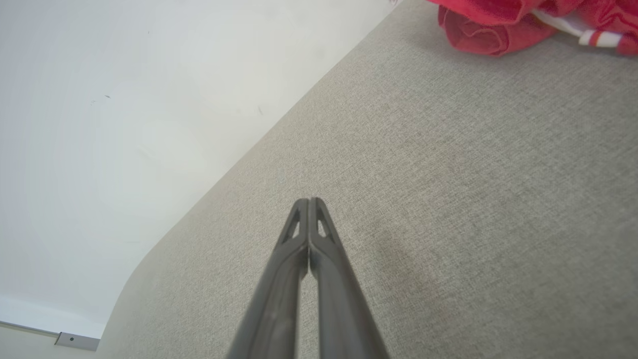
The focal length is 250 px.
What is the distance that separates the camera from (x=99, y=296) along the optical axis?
31.56 inches

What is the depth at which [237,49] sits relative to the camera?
0.509m

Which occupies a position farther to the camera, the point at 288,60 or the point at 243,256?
the point at 288,60

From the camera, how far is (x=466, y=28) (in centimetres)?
19.5

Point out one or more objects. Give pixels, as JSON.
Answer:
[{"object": "garment", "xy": [525, 20]}]

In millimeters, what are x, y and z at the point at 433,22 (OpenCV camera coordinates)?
(113, -154, 253)

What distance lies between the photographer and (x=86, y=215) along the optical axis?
65.0cm

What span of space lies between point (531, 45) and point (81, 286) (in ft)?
3.919

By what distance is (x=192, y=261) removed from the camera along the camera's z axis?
30.6cm

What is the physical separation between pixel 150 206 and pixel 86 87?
12.09 inches

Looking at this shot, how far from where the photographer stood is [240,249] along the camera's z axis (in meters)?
0.247

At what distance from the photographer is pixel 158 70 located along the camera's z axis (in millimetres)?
509

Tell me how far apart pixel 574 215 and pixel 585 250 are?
15 mm

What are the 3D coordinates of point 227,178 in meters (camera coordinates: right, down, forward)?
(-0.151, -0.002, 0.412)

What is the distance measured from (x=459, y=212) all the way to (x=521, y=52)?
4.58 inches

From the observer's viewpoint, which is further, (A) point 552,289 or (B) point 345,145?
(B) point 345,145

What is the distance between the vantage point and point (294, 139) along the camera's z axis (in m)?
0.316

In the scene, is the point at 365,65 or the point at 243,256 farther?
the point at 365,65
